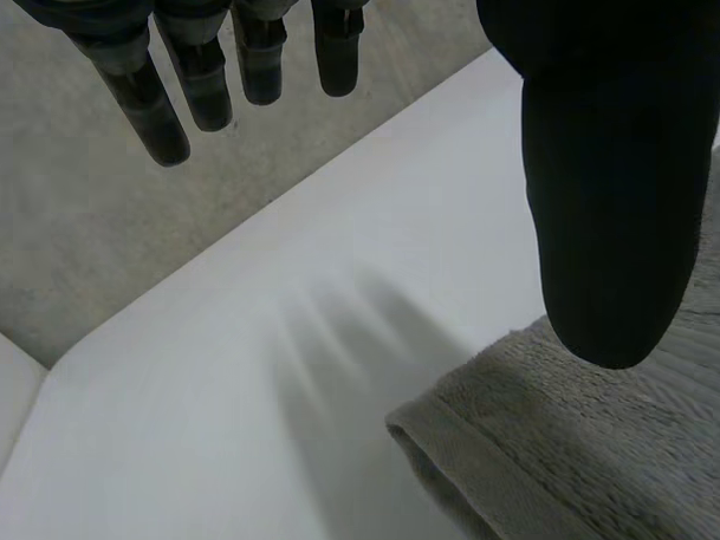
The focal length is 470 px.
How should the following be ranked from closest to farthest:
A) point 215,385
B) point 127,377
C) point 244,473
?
point 244,473, point 215,385, point 127,377

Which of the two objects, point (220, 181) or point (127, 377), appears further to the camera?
point (220, 181)

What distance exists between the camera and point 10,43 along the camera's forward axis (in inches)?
17.60

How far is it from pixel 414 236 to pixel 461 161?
105 millimetres

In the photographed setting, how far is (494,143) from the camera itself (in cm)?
42.6

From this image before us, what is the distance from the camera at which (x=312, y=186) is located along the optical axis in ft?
1.84

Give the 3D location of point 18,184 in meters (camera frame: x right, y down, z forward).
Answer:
(-0.366, -0.091, 0.489)

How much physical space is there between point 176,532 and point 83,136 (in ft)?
1.40

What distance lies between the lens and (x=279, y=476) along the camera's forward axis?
0.836ft

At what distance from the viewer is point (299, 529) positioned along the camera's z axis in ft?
0.72

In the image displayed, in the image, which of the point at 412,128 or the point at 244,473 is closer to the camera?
the point at 244,473

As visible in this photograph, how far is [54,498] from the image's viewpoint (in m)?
0.33

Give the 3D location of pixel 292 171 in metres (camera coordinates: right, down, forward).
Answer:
(-0.085, -0.124, 0.588)

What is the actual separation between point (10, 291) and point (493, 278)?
53.5cm

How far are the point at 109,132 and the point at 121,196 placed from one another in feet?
0.23

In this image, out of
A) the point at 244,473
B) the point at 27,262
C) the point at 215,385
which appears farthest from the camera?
the point at 27,262

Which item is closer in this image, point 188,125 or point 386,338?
point 386,338

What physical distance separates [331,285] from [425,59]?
1.222 feet

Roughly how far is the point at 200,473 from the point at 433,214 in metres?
0.26

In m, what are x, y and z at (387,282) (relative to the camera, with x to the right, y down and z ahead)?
(0.020, 0.010, 0.346)

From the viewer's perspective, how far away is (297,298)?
0.40 m

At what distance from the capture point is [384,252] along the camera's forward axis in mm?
381

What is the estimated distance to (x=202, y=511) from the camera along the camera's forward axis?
0.848ft
